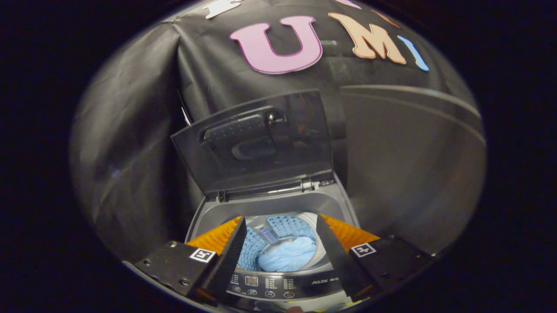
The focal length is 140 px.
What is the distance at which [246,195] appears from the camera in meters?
0.348

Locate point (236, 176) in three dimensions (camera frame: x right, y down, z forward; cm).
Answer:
(-11.4, 4.0, 34.0)

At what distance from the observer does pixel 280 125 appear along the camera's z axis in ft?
0.879

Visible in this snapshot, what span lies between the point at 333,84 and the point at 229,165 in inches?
17.33

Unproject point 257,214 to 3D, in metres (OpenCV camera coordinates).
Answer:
(-0.063, 0.156, 0.343)

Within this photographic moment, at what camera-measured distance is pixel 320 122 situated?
0.860 ft

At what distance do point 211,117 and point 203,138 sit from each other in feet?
0.190

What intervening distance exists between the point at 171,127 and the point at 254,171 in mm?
343

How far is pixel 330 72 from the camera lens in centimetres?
36.7

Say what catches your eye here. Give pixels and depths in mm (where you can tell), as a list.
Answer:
- washing machine lid [256, 143]: 289 mm
- dark control panel [278, 284]
- top-loading washing machine [204, 217]: 311 mm

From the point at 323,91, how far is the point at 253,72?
9.86 inches

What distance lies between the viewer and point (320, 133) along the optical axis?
0.274m

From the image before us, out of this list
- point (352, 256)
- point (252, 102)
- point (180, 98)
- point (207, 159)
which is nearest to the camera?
point (352, 256)

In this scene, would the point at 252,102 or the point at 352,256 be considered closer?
the point at 352,256

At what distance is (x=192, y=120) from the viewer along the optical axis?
1.439 feet

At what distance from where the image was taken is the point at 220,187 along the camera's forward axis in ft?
1.150

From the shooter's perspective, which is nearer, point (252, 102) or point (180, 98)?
point (252, 102)

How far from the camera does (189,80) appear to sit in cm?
35.0
